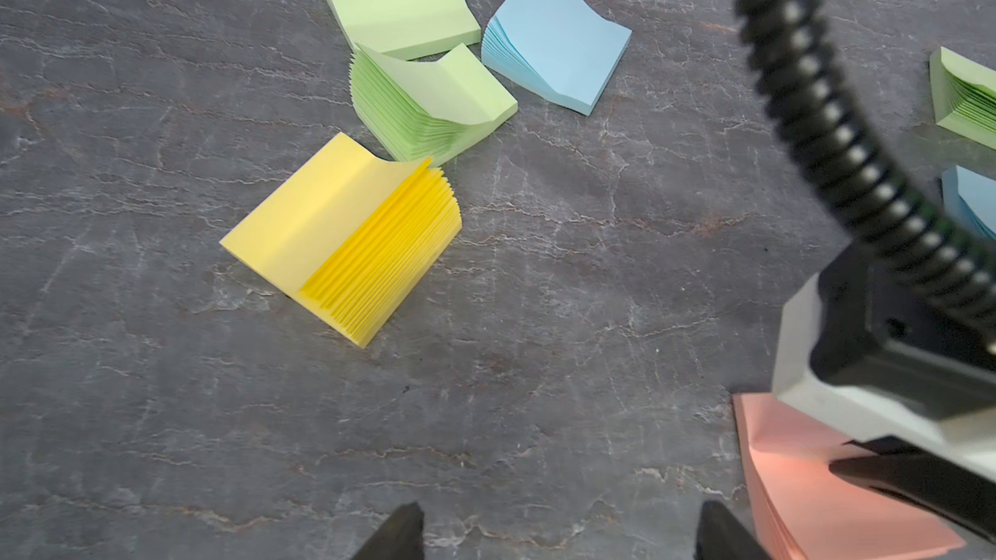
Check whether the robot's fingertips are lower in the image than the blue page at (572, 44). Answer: yes
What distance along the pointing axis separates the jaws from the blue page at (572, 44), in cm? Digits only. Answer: 24.4
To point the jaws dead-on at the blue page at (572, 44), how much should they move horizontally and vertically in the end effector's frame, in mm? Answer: right by 14, then up by 103
